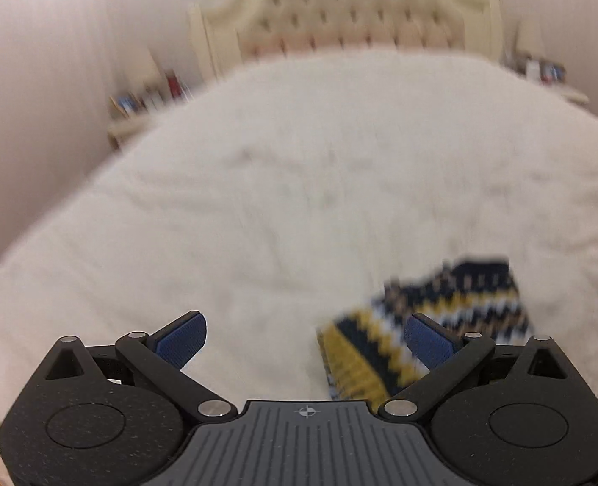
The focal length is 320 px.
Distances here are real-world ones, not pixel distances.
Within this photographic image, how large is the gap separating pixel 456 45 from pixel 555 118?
3.212ft

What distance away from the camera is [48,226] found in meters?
0.575

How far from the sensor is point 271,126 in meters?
0.776

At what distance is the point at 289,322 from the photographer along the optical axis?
14.54 inches

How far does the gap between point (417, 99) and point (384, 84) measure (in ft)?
0.505

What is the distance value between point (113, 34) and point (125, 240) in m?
1.581

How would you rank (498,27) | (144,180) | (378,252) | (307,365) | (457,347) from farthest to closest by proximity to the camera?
(498,27), (144,180), (378,252), (307,365), (457,347)

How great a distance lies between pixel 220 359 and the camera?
0.336m

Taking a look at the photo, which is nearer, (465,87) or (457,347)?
(457,347)

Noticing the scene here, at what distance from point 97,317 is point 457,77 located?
123.6 cm

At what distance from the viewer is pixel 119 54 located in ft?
4.391

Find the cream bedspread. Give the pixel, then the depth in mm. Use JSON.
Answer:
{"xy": [267, 197], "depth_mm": 570}

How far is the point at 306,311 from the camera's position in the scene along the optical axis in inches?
14.84

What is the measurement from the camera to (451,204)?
476 mm

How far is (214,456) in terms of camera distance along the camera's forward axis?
0.047m

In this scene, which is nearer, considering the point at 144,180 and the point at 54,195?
the point at 144,180

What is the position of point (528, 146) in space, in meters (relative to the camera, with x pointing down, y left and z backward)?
(-0.224, -0.531, -0.552)

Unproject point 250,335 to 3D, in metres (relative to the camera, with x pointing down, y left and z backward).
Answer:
(0.112, 0.059, -0.362)
